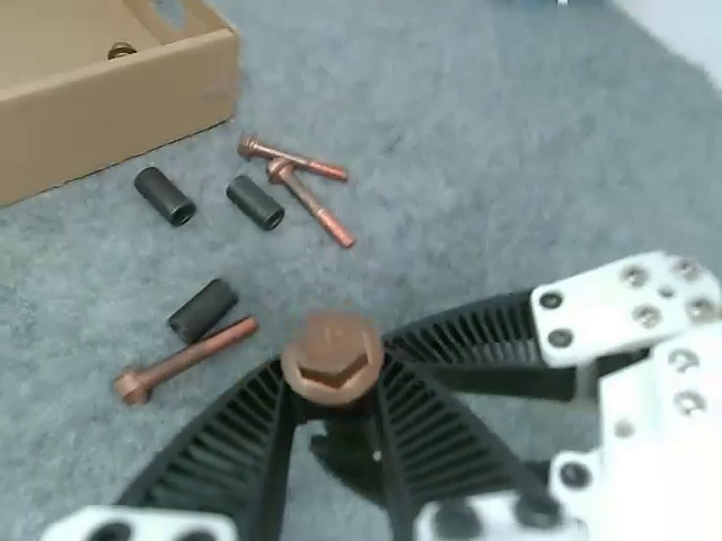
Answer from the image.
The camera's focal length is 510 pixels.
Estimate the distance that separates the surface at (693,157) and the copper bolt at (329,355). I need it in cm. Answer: 50 cm
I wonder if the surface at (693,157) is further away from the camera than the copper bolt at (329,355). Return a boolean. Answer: true
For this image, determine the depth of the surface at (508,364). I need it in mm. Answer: 131 mm
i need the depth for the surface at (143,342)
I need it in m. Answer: 0.26 m
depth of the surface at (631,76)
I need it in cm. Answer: 52 cm
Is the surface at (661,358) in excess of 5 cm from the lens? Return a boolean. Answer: true
